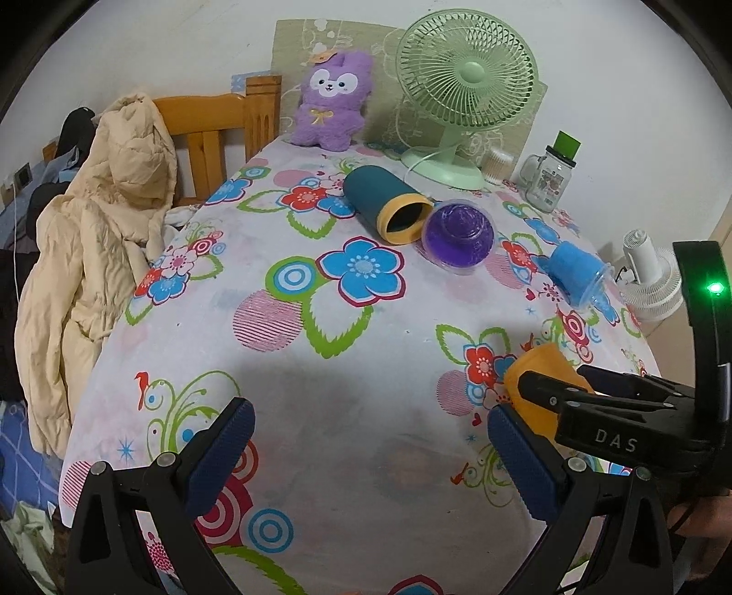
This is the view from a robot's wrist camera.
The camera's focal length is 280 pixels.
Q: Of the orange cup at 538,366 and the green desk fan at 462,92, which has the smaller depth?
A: the orange cup
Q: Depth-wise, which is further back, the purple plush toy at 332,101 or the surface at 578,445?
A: the purple plush toy at 332,101
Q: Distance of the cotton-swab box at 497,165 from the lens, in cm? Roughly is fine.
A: 49 centimeters
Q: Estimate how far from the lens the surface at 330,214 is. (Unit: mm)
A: 317 millimeters
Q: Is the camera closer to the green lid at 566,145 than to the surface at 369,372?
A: no
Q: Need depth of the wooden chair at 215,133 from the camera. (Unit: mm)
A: 467 millimeters
